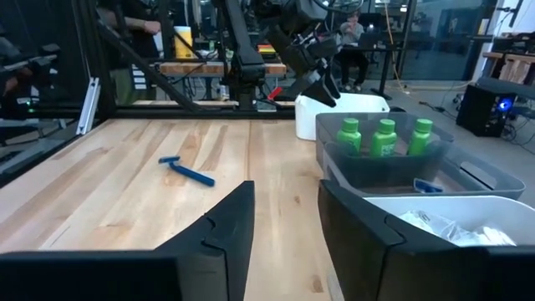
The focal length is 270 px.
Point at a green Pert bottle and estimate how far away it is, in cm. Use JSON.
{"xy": [348, 135], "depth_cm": 41.5}
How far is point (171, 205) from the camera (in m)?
0.382
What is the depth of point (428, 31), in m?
4.147
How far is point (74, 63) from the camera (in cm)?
66.7
